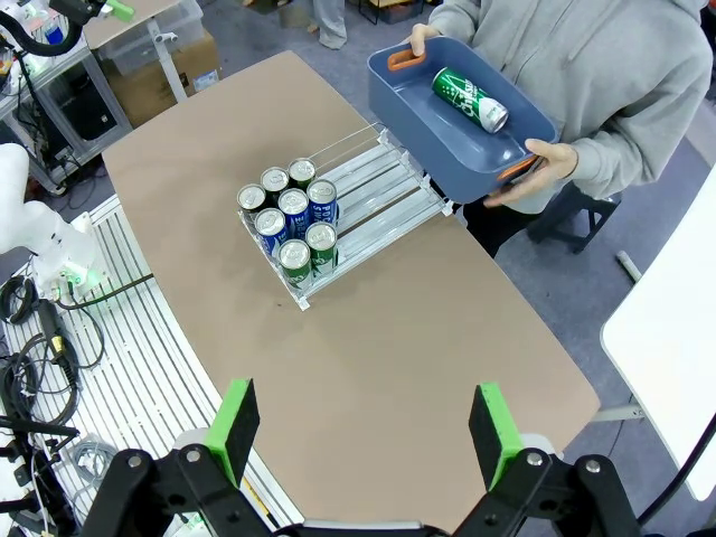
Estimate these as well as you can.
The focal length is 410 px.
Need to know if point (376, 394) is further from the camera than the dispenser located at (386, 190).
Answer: nope
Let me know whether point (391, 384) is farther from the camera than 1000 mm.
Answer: nope
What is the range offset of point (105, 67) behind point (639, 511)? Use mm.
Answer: Point (105, 67) sits 238 mm further back.
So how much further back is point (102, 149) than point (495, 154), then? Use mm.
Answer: 1058 mm.
